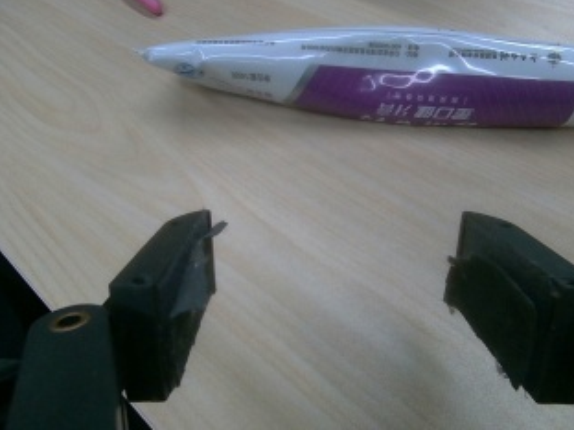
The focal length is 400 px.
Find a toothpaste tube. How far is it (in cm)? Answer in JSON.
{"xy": [413, 76], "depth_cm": 15.6}
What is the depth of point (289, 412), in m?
0.119
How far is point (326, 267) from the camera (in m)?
0.142
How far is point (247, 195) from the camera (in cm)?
16.2
